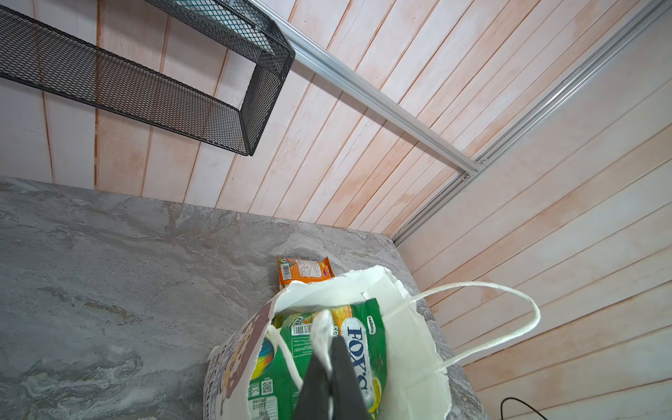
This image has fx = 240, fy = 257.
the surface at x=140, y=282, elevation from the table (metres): 0.00
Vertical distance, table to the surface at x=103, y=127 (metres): 0.13
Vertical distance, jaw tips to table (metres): 0.34
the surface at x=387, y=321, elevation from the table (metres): 0.23
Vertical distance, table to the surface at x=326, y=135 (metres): 0.25
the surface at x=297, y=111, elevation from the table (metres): 0.27
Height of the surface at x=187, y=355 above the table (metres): 0.00
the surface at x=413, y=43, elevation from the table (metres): 0.47
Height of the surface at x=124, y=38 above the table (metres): 0.26
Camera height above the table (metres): 0.43
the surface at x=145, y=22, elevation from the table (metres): 0.29
